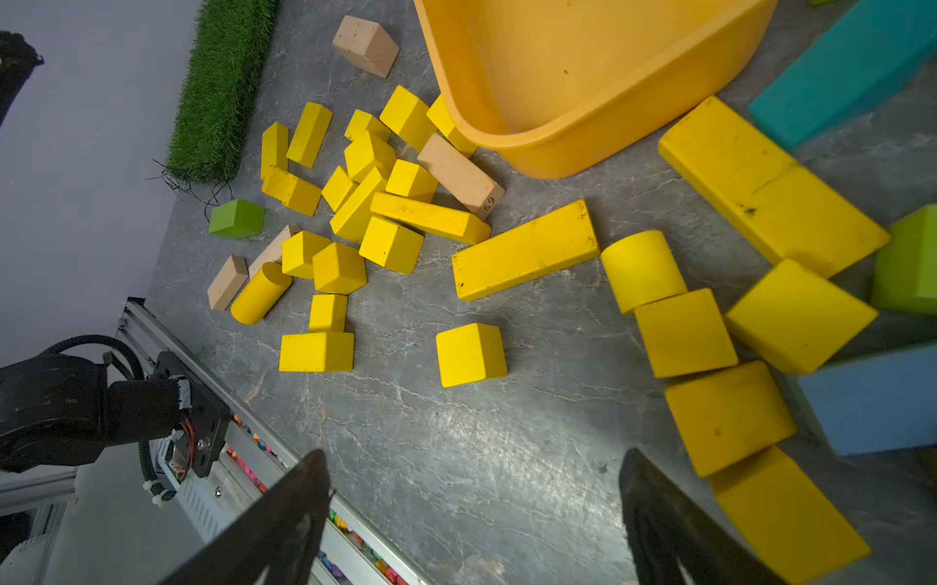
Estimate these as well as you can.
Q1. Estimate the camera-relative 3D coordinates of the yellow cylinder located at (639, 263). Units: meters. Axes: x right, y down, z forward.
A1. (0.078, -0.009, 0.152)

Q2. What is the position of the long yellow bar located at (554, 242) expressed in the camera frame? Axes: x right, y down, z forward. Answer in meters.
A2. (0.048, -0.022, 0.187)

